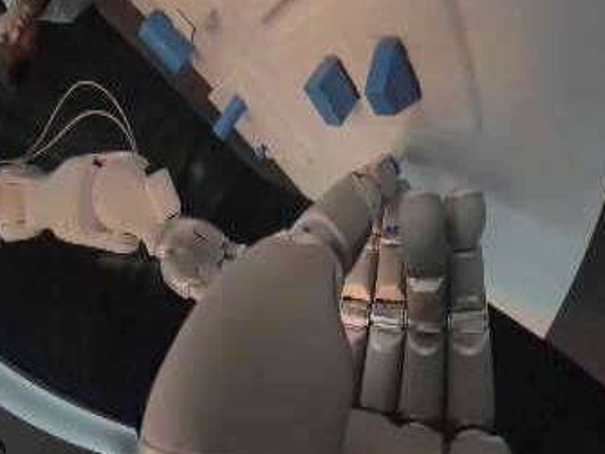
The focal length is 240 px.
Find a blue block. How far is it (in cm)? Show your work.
Pixel: (390, 85)
Edges: (376, 50), (400, 109)
Apparent size = √((400 − 376)² + (109 − 50)²) = 64 px
True size ≈ 1.9 cm
Depth = focal length × true size / apparent size = 240 × 1.9 / 64 = 7.1 cm
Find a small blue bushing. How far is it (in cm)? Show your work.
Pixel: (331, 91)
Edges: (318, 69), (346, 116)
Apparent size = √((346 − 318)² + (116 − 69)²) = 55 px
True size ≈ 2.1 cm
Depth = focal length × true size / apparent size = 240 × 2.1 / 55 = 9.2 cm
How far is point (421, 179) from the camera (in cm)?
12.9
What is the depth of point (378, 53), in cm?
7.1
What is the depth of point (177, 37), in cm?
18.8
